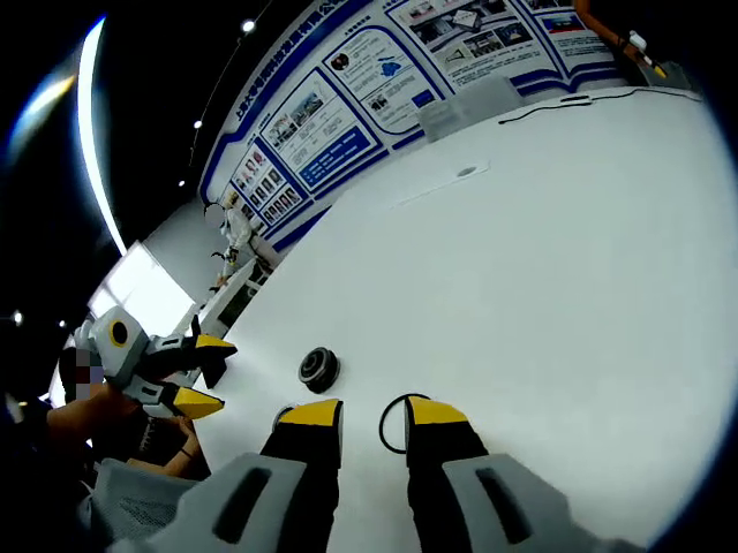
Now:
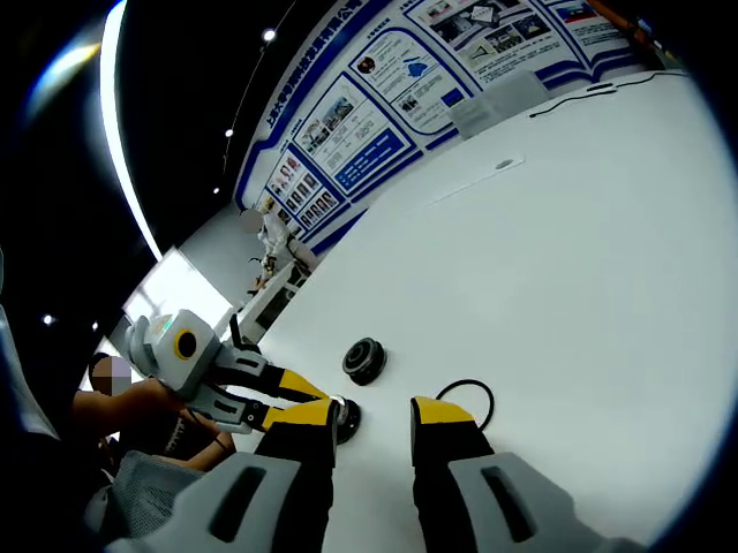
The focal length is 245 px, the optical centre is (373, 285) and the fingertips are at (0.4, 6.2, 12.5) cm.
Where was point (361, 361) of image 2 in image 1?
[315, 370]
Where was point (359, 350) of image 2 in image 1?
[313, 360]
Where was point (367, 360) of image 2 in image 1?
[321, 369]
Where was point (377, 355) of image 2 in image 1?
[331, 364]
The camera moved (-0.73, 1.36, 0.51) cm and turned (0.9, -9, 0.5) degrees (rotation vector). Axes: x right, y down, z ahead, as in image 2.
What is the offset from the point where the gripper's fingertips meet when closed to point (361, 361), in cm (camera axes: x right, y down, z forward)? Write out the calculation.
In image 1: (315, 370)
Lens distortion: too large to triangulate
Depth by eye ≈ 20.9 cm
Right of the camera ≈ -1.1 cm
Down from the camera ≈ 6.7 cm
Offset = (right, down, depth) - fingertips = (-1.1, 6.7, 20.9) - (0.4, 6.2, 12.5) = (-1.5, 0.5, 8.4) cm
Would the fingertips close on that exact spot? no
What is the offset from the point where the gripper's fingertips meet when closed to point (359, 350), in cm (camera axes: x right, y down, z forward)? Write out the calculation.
In image 1: (313, 360)
Lens distortion: too large to triangulate
Depth by eye ≈ 22.5 cm
Right of the camera ≈ -1.4 cm
Down from the camera ≈ 6.2 cm
Offset = (right, down, depth) - fingertips = (-1.4, 6.2, 22.5) - (0.4, 6.2, 12.5) = (-1.8, 0.0, 10.0) cm
Would the fingertips close on that exact spot? no
